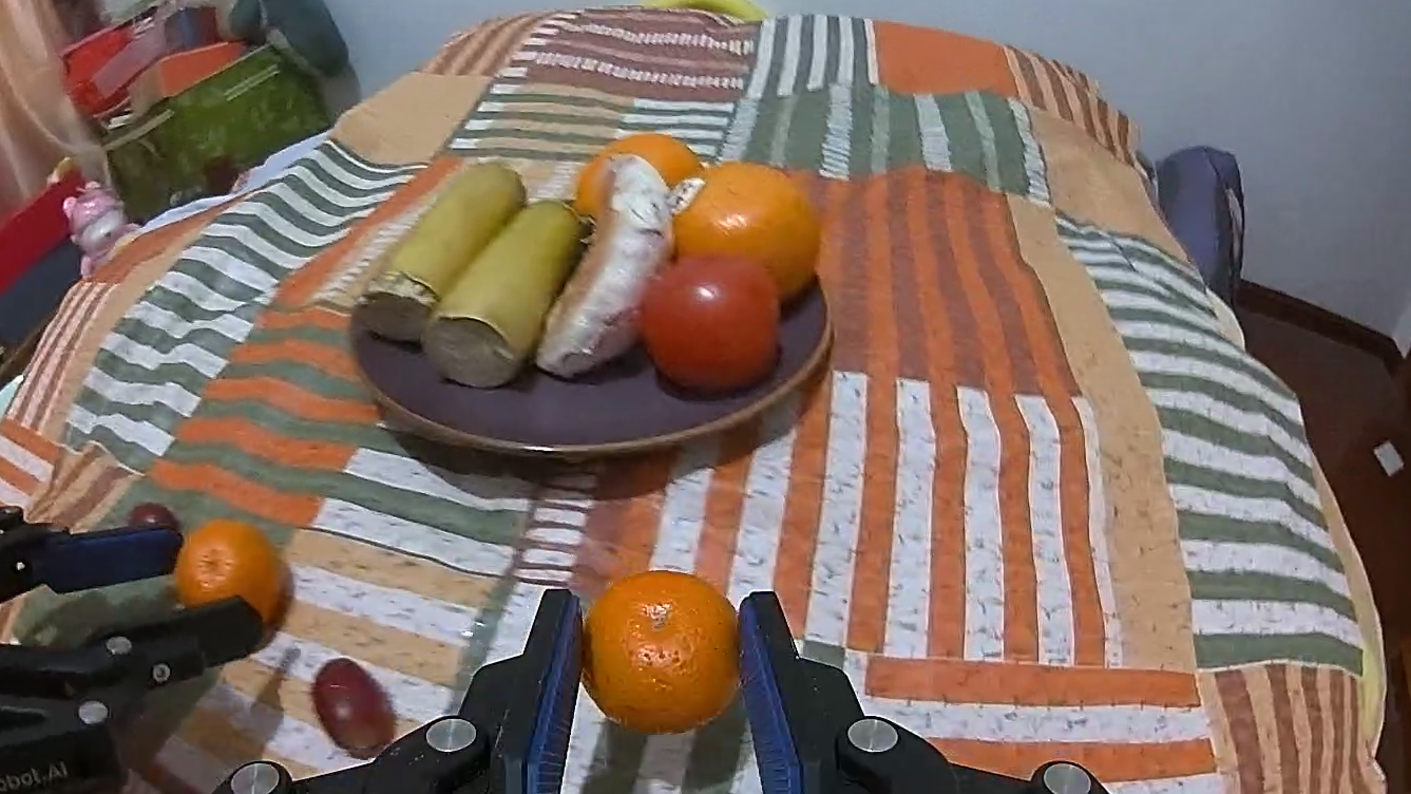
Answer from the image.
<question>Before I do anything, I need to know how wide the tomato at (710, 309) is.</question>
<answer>4.6 centimetres.</answer>
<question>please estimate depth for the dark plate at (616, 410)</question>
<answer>22.3 centimetres.</answer>
